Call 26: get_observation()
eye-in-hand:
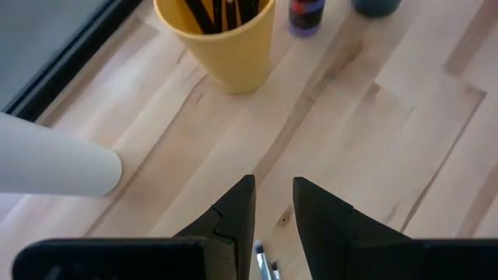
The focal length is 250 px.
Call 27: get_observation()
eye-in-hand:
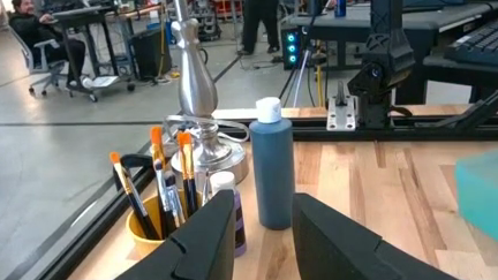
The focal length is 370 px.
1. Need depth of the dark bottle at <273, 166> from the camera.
17.1 inches
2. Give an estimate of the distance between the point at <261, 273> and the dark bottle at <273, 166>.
4.7 inches
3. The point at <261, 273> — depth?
15.9 inches
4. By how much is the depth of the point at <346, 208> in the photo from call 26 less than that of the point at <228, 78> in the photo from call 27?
157.9 inches
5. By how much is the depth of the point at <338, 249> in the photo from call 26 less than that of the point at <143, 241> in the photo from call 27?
10.4 inches
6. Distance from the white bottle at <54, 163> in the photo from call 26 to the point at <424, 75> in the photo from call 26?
12.5 inches
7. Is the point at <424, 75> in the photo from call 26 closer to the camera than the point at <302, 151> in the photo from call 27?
Yep
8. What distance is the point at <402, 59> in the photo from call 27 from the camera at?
23.9 inches
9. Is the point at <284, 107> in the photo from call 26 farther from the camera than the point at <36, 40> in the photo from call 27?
Nope
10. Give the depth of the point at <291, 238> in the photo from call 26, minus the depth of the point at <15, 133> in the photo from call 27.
-123.8 inches
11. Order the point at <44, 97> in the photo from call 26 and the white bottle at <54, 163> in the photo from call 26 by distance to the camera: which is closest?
The white bottle at <54, 163> in the photo from call 26
